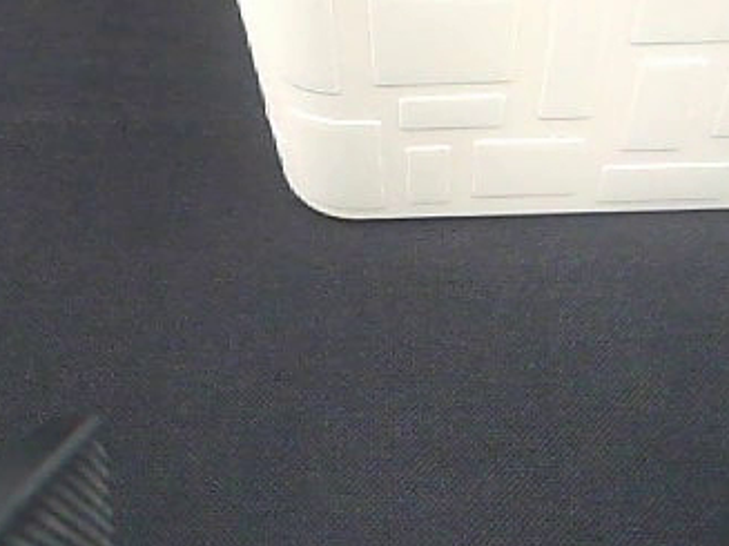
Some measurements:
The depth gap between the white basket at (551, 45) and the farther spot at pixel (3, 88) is 0.131 m.
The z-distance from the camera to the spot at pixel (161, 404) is 0.396 m.
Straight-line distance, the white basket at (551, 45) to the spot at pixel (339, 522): 0.169 m.
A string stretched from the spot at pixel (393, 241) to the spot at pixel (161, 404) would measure 0.107 m.
